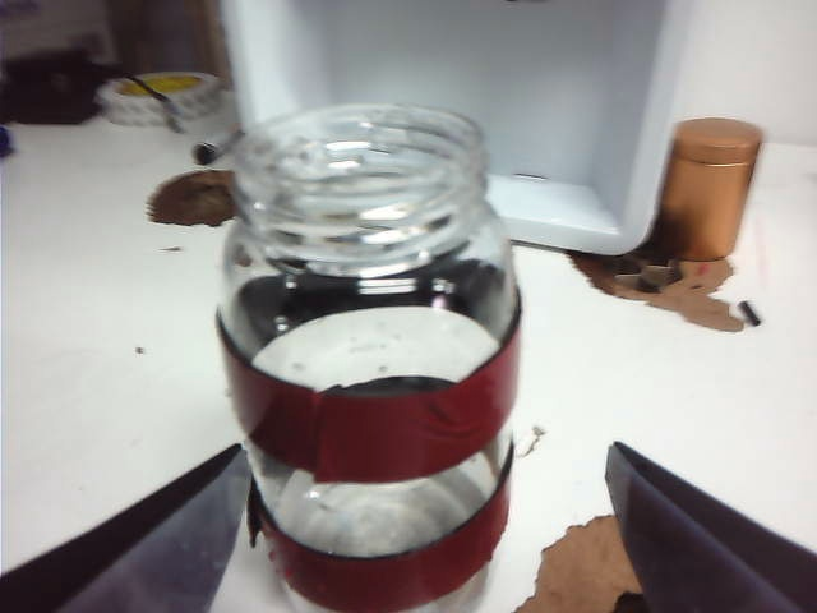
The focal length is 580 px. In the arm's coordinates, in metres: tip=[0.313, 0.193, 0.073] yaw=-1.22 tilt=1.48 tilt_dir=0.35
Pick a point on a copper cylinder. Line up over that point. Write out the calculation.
Copper cylinder: at (707, 187)
Spot straight below the gripper: below the picture
Gap right in the picture ≈ 0.157 m
Gap up in the picture ≈ 0.230 m
Picture right, in the arm's axes = (cos(yaw), sin(yaw)) = (cos(-1.22), sin(-1.22)) = (0.344, -0.939)
Picture up, in the arm's axes = (-sin(yaw), cos(yaw)) = (0.939, 0.344)
Move = gap right × picture right + gap up × picture up = 0.157 × (0.344, -0.939) + 0.230 × (0.939, 0.344) = (0.270, -0.068) m
Target = tip + move = (0.313, 0.193) + (0.270, -0.068) = (0.583, 0.125) m
Length of the move = √(0.270² + (-0.068)²) = 0.278 m
Lined up already (within 0.02 m)? 0.278 ≥ 0.02, so no
